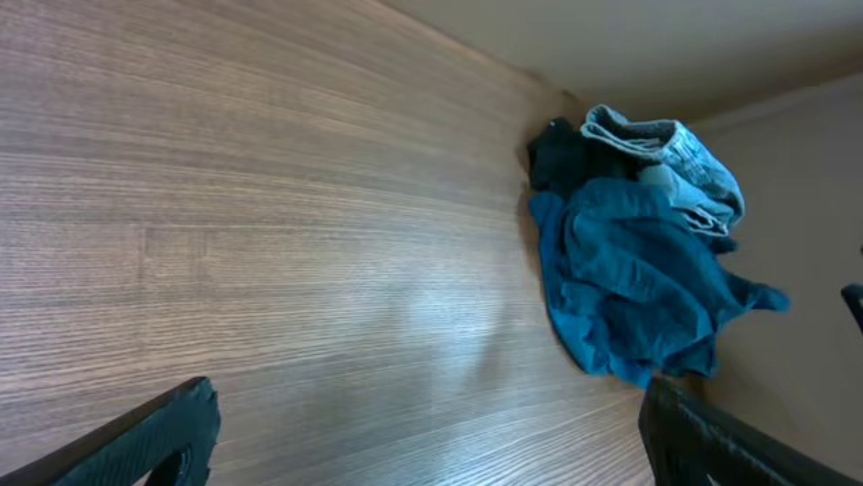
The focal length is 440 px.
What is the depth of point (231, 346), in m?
0.312
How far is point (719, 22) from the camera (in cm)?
57.9
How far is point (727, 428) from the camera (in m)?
0.070
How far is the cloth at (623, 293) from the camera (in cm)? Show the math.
Real size ≈ 23.1 cm
Opposite edges: (572, 354), (686, 221)
Apparent size = √((686 - 572)² + (354 - 221)²) = 175 px
Depth = focal length · real size / apparent size = 440 · 23.1 / 175 = 58.1 cm
